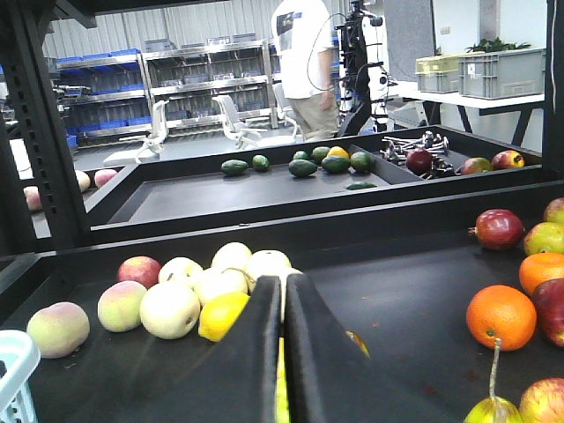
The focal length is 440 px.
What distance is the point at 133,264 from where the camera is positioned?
75.9 cm

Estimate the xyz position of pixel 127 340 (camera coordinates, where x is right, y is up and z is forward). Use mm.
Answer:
(-229, -213, 658)

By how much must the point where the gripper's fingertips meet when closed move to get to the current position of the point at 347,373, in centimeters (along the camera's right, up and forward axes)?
(1.1, 0.1, -4.8)

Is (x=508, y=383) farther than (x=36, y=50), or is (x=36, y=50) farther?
(x=36, y=50)

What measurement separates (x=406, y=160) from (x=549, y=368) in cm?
86.7

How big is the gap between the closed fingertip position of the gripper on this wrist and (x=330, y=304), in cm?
58.2

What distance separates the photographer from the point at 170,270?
716 millimetres

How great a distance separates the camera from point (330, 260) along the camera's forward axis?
0.831m

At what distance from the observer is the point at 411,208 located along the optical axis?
871 mm

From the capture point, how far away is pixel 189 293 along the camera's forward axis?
646mm

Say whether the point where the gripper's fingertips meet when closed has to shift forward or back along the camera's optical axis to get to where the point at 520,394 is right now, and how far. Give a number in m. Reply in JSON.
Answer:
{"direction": "forward", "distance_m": 0.351}

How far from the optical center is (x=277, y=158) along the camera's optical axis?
1643 mm

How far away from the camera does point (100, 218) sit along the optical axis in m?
1.124

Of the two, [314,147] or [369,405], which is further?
[314,147]

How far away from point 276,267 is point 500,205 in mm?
492

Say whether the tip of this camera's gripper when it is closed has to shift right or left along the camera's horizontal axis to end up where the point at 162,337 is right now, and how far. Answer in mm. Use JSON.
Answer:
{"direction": "left", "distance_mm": 169}

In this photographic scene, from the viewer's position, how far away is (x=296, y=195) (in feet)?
4.107

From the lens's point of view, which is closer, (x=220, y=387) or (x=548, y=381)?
(x=220, y=387)

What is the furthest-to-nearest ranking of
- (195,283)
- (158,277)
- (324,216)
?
(324,216) → (158,277) → (195,283)

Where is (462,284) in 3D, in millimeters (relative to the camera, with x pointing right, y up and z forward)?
(287, -135, 694)

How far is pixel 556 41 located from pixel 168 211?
38.97 inches

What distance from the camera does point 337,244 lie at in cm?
88.1

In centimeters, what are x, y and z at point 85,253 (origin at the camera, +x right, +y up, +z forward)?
(-37.5, -10.5, 84.7)

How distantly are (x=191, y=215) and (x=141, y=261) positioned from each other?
21.2 cm

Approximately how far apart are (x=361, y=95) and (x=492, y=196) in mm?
1719

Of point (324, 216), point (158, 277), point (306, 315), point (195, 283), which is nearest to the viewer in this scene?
point (306, 315)

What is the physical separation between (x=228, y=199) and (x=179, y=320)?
688 mm
